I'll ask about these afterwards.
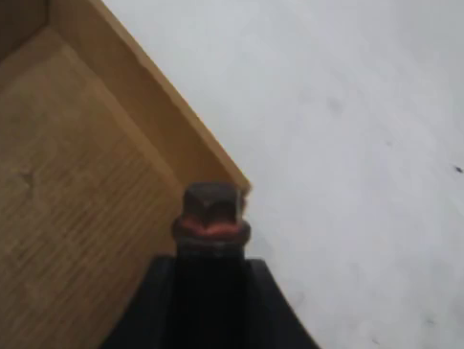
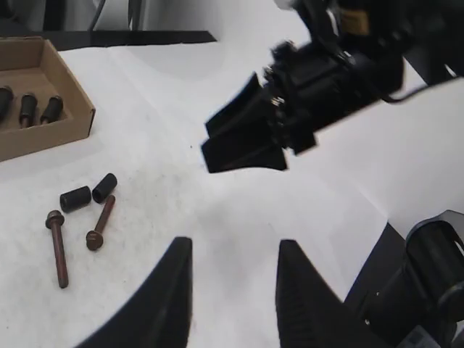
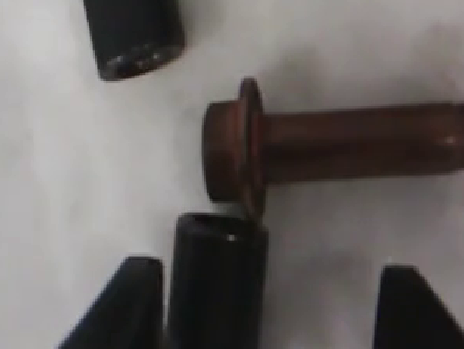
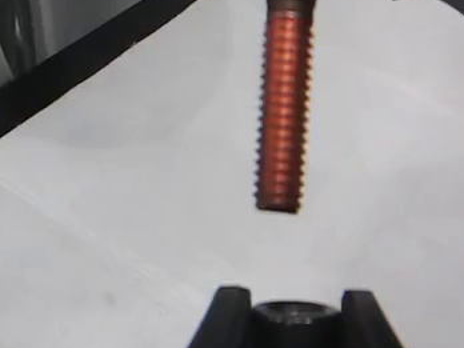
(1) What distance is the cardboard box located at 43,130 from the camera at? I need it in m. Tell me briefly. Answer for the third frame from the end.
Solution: Looks like 0.408m.
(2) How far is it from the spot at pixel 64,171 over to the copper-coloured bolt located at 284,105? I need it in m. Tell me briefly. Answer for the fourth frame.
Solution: Around 0.444m.
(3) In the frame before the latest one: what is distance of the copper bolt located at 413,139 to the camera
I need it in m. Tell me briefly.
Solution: Roughly 0.125m from the viewpoint.
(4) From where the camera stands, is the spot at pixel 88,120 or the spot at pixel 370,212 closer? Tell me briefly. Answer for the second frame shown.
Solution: The spot at pixel 88,120, I think.
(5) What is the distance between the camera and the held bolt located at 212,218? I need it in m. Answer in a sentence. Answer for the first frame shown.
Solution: I'd estimate 0.102m.
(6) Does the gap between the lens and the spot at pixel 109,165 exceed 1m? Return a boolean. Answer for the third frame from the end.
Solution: false
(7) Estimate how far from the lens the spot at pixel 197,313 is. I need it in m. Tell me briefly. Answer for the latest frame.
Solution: Close to 0.419m.
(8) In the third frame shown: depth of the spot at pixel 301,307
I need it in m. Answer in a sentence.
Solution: That's 0.140m.
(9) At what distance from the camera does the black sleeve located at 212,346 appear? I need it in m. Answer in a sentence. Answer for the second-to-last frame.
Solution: I'd estimate 0.130m.
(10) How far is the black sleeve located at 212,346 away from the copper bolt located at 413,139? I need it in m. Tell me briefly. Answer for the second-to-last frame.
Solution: Around 0.047m.
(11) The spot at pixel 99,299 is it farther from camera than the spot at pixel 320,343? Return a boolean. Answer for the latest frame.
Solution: true
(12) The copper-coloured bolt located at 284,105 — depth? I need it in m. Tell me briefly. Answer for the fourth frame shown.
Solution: 0.086m.
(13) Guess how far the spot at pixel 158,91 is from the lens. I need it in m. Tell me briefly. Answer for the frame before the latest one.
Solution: About 0.146m.
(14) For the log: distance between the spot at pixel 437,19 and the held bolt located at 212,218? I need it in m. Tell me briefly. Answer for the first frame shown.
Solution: Approximately 0.264m.
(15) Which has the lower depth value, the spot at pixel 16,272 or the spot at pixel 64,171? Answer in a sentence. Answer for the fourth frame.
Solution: I'd say the spot at pixel 16,272.
